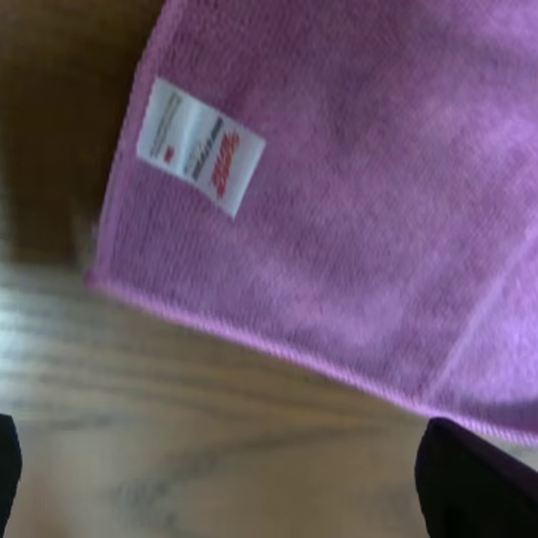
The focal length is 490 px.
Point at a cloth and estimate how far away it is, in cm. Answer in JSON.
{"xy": [447, 254], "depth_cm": 16.9}
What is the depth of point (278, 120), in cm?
13.7
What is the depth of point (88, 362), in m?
0.148
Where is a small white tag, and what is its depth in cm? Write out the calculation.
Pixel: (196, 144)
Endpoints: (145, 113), (249, 178)
Size in pixels = sqrt((249 - 145)**2 + (178 - 113)**2) = 123 px
Real size ~ 3.3 cm
Distance from the camera = focal length * real size / size in pixels = 490 * 3.3 / 123 = 13.1 cm
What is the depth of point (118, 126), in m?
0.127
